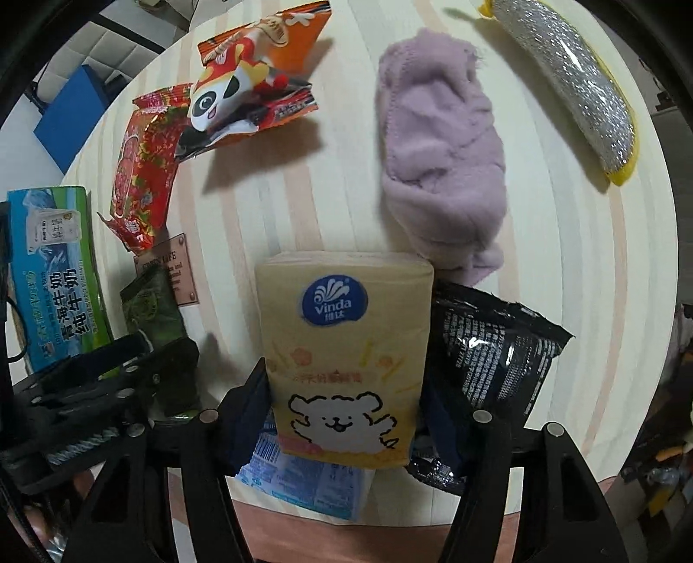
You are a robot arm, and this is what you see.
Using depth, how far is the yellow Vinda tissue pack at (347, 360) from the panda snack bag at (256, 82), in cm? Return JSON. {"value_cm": 11.6}
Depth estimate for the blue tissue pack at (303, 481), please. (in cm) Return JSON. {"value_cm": 12.4}
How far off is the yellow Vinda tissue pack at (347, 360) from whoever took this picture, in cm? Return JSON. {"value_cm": 9.2}
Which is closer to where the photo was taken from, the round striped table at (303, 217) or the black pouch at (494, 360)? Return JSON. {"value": "black pouch"}
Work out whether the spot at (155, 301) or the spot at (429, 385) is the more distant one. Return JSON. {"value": "spot at (155, 301)"}
